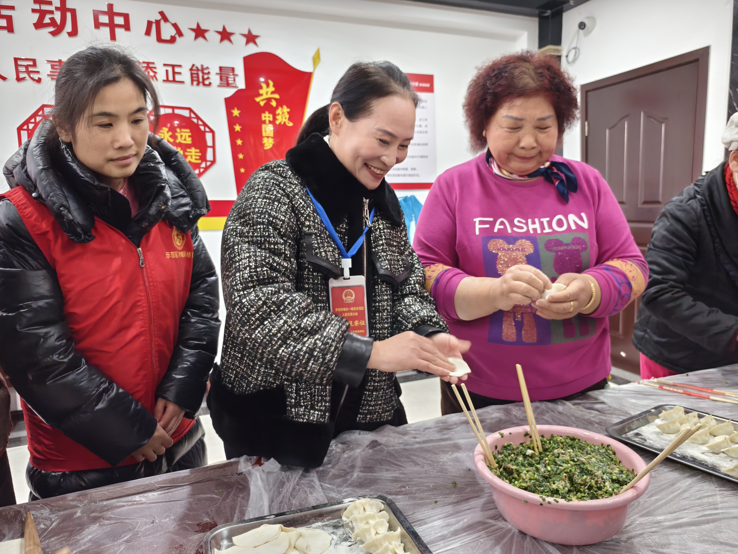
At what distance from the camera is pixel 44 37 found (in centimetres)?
282

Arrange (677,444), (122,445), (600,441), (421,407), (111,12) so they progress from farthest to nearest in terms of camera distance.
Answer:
(421,407)
(111,12)
(122,445)
(600,441)
(677,444)

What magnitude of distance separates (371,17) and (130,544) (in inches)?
137

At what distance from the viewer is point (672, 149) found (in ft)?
11.7

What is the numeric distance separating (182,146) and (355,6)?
1507 millimetres

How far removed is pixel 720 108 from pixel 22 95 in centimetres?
424

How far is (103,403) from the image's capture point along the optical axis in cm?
122

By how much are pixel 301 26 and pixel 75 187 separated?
2577 mm

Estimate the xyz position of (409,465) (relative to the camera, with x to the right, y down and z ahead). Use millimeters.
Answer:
(94, 435, 1155)

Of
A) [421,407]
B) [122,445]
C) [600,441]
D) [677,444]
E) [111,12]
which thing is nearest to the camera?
[677,444]

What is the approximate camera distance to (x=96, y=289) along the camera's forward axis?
1279mm

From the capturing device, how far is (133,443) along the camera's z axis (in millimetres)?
1256

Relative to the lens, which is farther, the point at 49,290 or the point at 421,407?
the point at 421,407

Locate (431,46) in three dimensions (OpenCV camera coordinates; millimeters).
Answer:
(468, -1720, 3723)

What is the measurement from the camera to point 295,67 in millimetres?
3379

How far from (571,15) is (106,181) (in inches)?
161

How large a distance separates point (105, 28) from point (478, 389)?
295cm

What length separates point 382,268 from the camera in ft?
4.09

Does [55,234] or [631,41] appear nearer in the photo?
[55,234]

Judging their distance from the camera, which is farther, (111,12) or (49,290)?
(111,12)

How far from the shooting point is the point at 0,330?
1.16 meters

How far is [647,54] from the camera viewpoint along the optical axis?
3609 millimetres

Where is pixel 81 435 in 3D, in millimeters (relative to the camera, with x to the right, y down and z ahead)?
(-701, 387, 1218)
